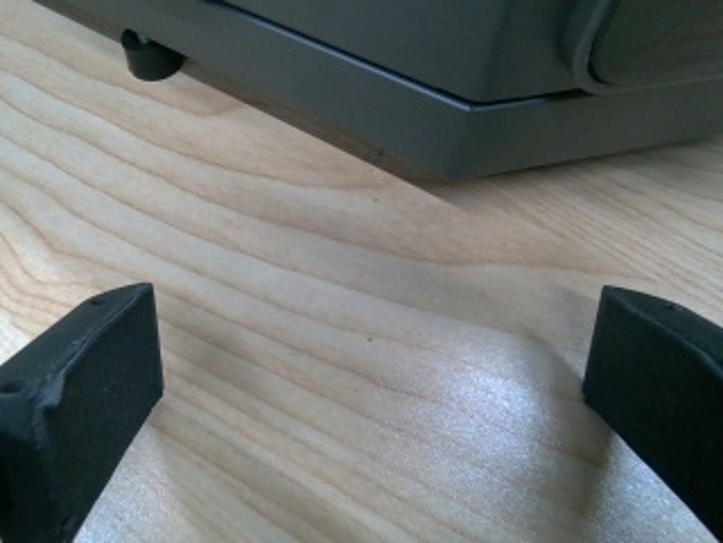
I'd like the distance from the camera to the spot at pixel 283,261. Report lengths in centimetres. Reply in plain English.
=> The camera is separated from the spot at pixel 283,261 by 15 centimetres.
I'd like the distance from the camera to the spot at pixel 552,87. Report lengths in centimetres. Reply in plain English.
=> The camera is separated from the spot at pixel 552,87 by 12 centimetres.
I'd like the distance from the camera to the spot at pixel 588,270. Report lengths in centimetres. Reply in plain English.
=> The camera is separated from the spot at pixel 588,270 by 15 centimetres.
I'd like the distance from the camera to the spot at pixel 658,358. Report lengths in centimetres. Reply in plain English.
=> The camera is separated from the spot at pixel 658,358 by 8 centimetres.
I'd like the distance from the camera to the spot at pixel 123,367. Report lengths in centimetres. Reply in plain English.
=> The camera is separated from the spot at pixel 123,367 by 8 centimetres.
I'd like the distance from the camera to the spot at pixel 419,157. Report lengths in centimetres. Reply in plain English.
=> The camera is separated from the spot at pixel 419,157 by 14 centimetres.
